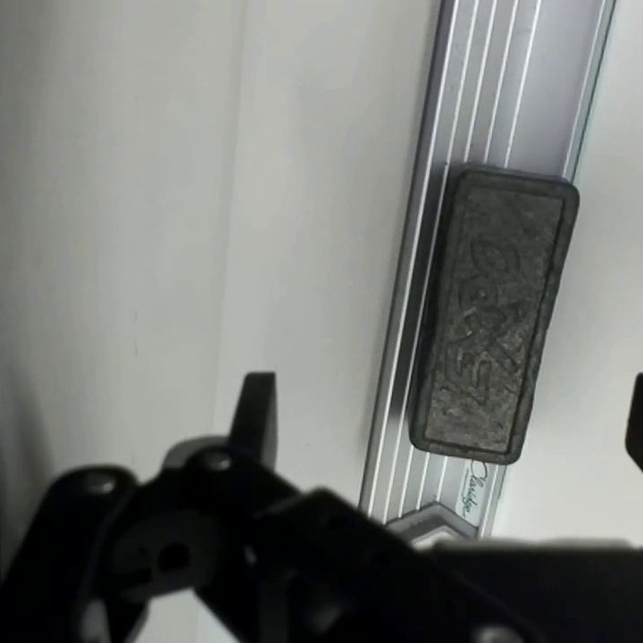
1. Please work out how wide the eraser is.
About 5.3cm.
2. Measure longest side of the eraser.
About 12.8cm.
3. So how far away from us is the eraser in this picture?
About 28.4cm.
